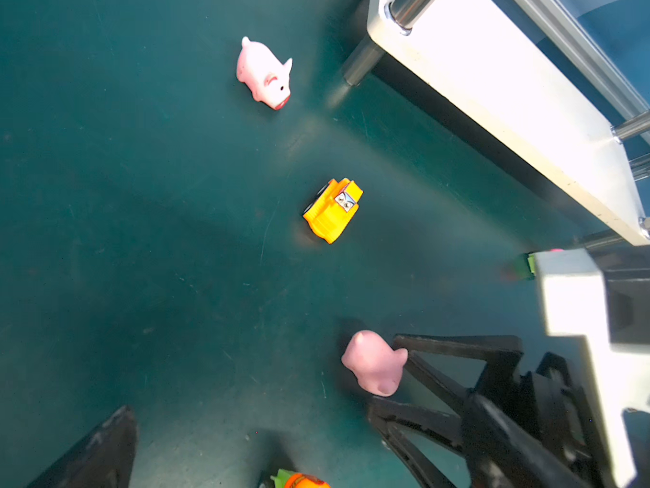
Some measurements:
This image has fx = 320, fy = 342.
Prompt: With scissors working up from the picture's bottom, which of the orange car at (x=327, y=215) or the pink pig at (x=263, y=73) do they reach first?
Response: the orange car

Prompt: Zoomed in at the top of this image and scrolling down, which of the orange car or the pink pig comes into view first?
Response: the pink pig

